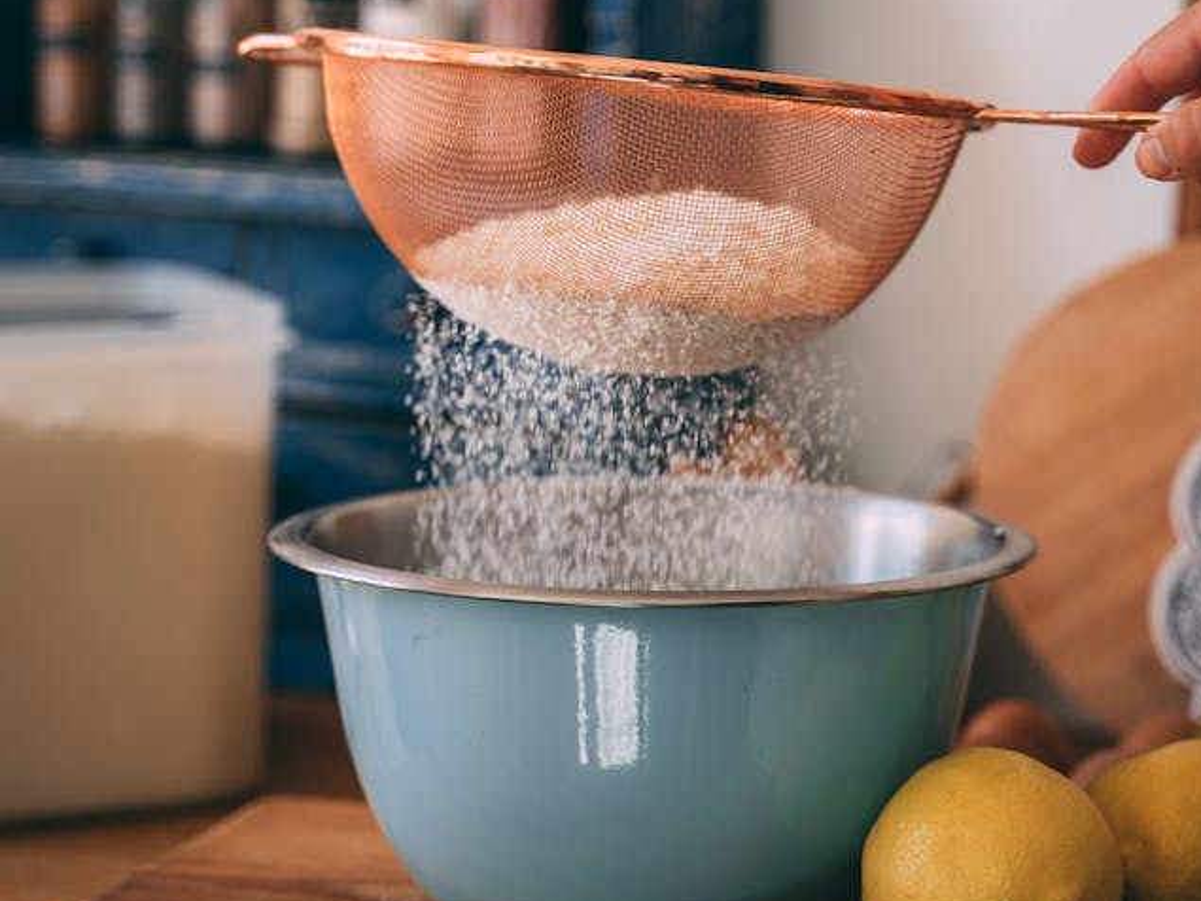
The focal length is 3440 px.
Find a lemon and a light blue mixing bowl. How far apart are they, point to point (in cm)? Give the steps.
Lemon: pixel (990, 879), depth: about 98.1 cm
Light blue mixing bowl: pixel (653, 716), depth: about 100.0 cm
Gap in the image plane: about 10.5 cm
Depth gap = 100.0 - 98.1 = 1.9 cm
Total distance = sqrt(gap in the image plane^2 + depth gap^2) = sqrt(10.5^2 + 1.9^2) = 10.7 cm
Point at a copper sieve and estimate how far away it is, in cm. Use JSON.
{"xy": [636, 188], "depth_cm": 106.8}
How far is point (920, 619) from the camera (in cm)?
102.2
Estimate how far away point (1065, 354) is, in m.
1.374
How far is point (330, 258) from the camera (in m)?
1.545
